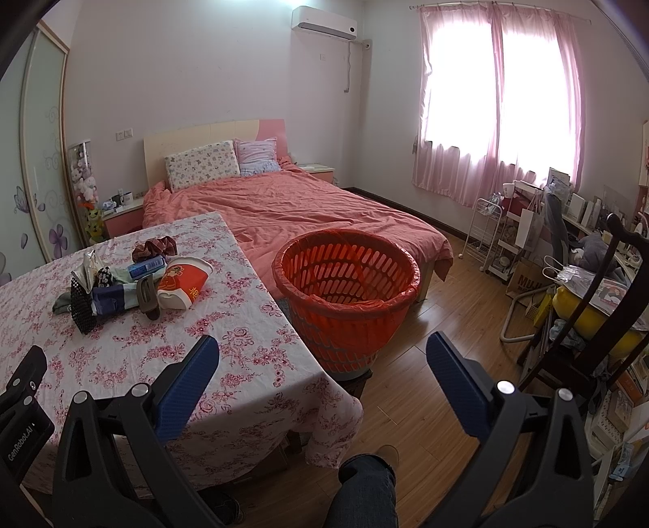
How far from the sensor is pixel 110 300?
11.12 inches

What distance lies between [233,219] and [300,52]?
2.313 meters

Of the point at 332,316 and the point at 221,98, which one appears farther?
the point at 221,98

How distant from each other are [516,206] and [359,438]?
1849mm

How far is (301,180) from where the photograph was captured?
205.2 cm

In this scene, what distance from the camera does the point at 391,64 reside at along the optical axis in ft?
7.378

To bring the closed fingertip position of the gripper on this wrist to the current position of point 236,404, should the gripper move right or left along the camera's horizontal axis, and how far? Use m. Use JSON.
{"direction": "left", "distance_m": 0.089}

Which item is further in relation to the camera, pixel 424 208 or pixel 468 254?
pixel 424 208

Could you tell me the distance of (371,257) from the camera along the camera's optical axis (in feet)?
1.939

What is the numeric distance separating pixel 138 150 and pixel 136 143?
0.079 metres

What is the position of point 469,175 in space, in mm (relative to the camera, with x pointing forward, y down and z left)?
(1975, -846, -1391)

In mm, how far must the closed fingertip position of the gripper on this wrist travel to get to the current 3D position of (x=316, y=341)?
311

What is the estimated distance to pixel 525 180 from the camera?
1555mm

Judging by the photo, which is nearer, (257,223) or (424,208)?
(257,223)

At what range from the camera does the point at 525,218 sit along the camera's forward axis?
133.5 centimetres

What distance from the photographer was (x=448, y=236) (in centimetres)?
239.1

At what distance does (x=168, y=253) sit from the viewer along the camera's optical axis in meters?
0.421

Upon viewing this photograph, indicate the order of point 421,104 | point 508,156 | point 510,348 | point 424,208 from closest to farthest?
1. point 510,348
2. point 508,156
3. point 421,104
4. point 424,208

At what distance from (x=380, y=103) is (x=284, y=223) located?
7.972ft

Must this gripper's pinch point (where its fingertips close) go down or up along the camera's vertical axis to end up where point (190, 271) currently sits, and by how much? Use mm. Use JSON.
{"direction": "up", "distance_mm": 26}

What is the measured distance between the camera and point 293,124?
2.529 meters

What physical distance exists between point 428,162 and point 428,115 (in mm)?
534

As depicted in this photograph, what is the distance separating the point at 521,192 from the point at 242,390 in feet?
7.065

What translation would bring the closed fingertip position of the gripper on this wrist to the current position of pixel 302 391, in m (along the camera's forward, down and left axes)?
(0.126, 0.105, 0.024)

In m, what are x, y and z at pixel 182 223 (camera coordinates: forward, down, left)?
(0.594, -0.110, 0.380)

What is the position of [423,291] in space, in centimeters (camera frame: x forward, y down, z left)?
(146.7, 16.4, -62.4)

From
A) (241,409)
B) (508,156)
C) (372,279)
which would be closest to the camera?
(241,409)
